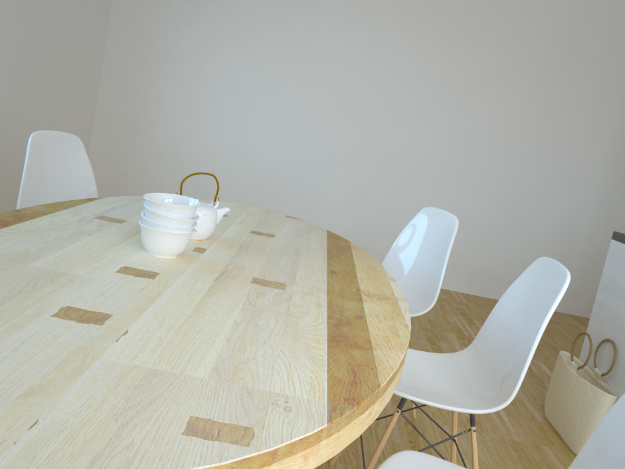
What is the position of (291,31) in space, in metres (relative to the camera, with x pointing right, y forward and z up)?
(-0.17, 4.81, 1.68)

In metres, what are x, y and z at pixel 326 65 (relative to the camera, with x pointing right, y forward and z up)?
(0.12, 4.84, 1.41)

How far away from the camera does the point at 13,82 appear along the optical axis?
11.8 ft

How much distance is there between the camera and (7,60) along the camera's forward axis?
3486 millimetres

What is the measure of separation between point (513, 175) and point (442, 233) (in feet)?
8.75

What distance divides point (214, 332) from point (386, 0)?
425cm

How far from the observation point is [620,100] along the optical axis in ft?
15.9

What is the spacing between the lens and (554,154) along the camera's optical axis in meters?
4.93

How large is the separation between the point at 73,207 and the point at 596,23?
4493 millimetres

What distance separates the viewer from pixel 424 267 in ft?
8.65

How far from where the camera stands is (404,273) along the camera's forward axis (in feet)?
8.92

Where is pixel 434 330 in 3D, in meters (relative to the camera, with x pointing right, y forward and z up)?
(0.81, 3.92, -0.63)

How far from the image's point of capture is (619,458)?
111 centimetres

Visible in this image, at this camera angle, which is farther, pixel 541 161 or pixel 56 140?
pixel 541 161

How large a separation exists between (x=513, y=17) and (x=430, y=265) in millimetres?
3093

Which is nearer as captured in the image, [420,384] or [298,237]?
[420,384]

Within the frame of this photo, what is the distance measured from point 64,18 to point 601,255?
467 cm

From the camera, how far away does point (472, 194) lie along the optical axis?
197 inches

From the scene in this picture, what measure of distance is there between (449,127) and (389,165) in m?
0.60

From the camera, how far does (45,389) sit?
2.69ft

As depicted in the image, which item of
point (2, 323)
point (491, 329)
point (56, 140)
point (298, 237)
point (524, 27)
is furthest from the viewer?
point (524, 27)

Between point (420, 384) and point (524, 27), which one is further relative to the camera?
point (524, 27)

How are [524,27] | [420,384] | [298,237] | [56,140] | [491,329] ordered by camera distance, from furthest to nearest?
1. [524,27]
2. [56,140]
3. [298,237]
4. [491,329]
5. [420,384]
